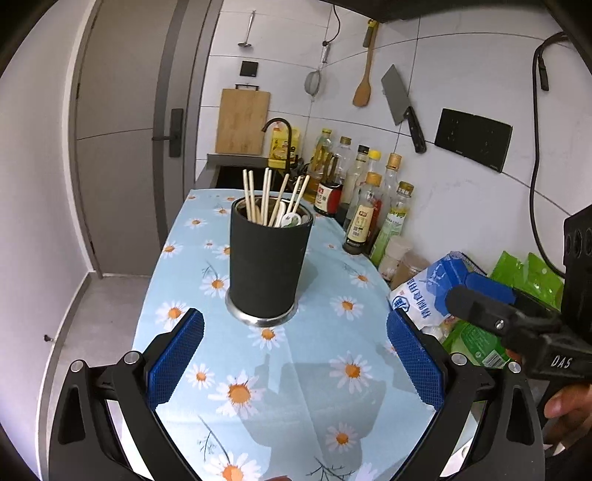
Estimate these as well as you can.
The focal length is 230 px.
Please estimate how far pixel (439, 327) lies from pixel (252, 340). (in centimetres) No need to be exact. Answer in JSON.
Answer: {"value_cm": 31}
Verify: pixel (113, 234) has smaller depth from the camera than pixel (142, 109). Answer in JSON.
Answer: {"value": false}
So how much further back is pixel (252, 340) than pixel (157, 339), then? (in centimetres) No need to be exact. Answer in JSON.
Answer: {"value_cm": 22}
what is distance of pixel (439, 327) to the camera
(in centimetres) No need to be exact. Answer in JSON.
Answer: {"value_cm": 33}
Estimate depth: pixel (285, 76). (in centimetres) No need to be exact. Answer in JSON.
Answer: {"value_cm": 97}
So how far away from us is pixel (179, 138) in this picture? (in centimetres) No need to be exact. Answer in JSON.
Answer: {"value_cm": 103}
